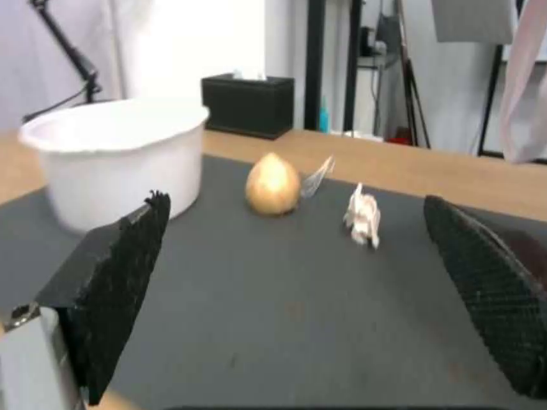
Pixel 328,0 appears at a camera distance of 119 cm.
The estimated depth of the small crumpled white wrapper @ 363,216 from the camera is 37 cm.
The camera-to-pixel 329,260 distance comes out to 35 cm.
